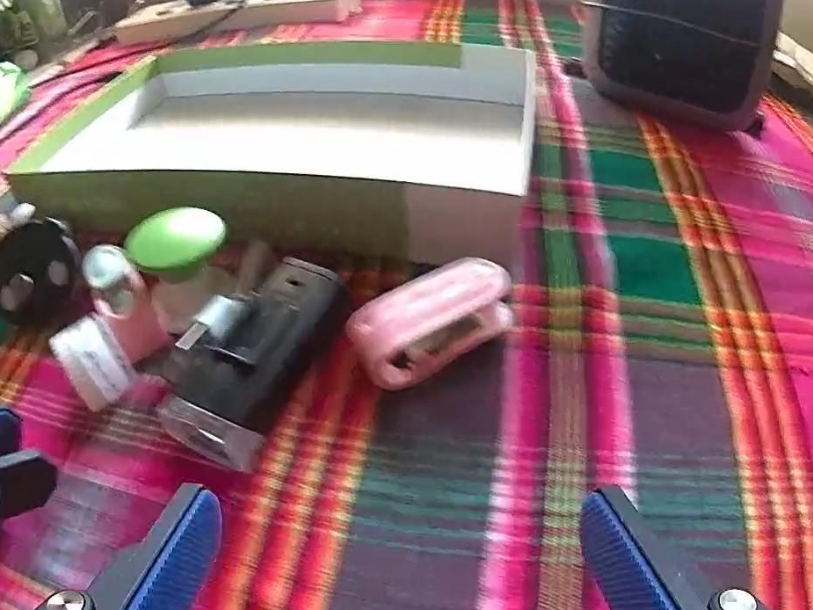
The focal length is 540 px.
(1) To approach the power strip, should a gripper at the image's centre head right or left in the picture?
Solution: left
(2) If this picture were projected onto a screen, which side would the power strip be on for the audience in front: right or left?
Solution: left
